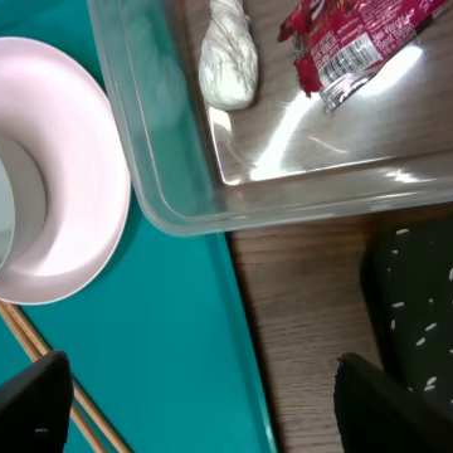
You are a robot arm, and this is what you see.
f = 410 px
the white plate at (x=13, y=86) relative to gripper: left: 139 millimetres, up: 40 millimetres and forward: 239 millimetres
the teal tray at (x=150, y=332) left-right relation to gripper: left
the teal tray at (x=150, y=332) depth from viewpoint: 298 millimetres
